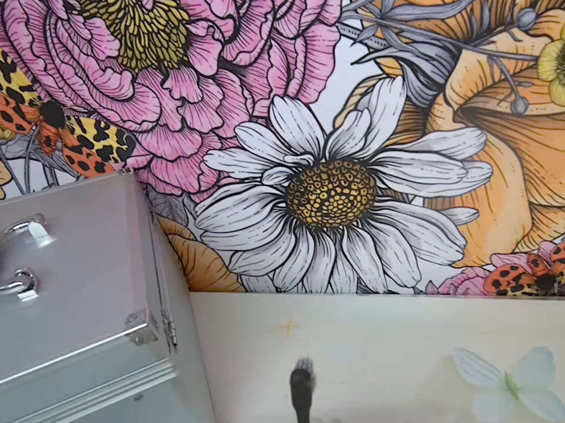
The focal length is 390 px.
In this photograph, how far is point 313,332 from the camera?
448 mm

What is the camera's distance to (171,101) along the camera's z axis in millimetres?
430

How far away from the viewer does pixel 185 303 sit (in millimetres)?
475

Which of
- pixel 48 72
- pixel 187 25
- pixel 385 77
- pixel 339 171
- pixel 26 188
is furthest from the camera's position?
pixel 26 188

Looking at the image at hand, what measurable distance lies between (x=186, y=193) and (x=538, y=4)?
15.23 inches

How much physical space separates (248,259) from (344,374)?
0.192m

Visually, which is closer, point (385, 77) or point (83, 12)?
point (385, 77)

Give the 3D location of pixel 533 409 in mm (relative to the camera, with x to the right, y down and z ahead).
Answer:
(234, 174, 309)

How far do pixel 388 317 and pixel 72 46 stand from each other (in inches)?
15.57

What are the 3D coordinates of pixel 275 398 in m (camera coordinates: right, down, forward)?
(-0.005, 0.177, 0.391)

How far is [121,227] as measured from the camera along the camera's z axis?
383 millimetres

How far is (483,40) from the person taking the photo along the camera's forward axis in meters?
0.314

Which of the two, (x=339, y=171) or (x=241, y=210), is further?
(x=241, y=210)

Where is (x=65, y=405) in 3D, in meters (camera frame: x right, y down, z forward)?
(-0.139, 0.122, 0.288)

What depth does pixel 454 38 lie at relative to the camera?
321 millimetres

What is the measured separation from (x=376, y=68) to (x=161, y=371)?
287 mm

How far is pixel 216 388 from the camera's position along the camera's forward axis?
1.369 feet

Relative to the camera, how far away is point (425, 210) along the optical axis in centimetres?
41.2

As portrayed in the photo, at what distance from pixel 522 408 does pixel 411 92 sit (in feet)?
0.973

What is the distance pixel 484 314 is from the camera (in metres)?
0.407

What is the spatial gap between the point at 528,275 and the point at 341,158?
0.870ft

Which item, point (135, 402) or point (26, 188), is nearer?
point (135, 402)

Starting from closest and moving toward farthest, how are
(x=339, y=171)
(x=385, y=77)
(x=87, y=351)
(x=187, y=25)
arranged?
1. (x=87, y=351)
2. (x=385, y=77)
3. (x=187, y=25)
4. (x=339, y=171)
